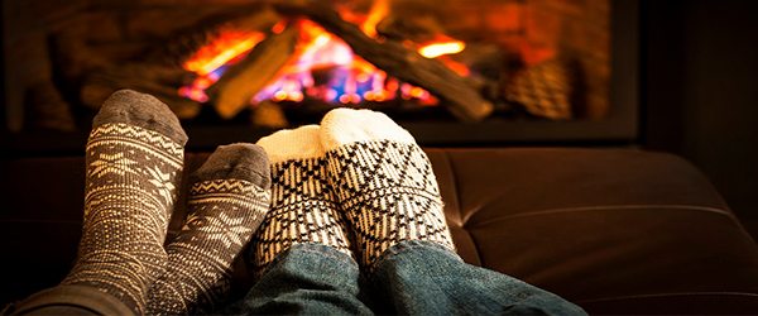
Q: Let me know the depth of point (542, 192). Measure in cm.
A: I'd estimate 120.1 centimetres.
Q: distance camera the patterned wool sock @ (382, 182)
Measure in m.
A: About 1.089 metres from the camera.
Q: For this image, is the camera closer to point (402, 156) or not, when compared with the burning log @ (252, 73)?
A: yes
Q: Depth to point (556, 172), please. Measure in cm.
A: The depth is 124.2 centimetres.
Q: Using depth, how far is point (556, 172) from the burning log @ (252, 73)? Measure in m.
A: ~0.606 metres
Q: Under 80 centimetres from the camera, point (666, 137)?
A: no
